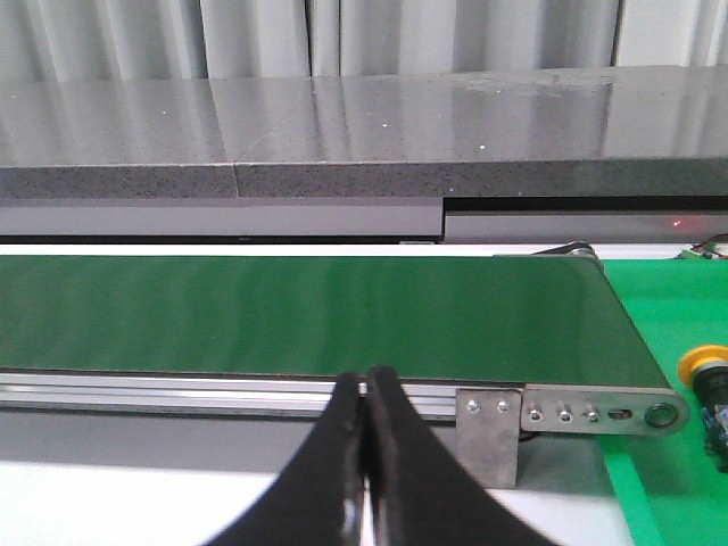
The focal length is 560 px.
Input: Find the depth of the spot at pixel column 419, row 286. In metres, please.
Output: 0.395 metres.
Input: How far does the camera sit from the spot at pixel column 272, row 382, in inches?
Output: 12.2 inches.
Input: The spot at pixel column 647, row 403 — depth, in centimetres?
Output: 28.6 centimetres.
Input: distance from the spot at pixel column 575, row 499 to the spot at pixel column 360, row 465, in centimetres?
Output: 28.0 centimetres.
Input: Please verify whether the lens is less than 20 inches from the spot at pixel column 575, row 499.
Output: Yes.
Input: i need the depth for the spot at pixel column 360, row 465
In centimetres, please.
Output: 8.1 centimetres.
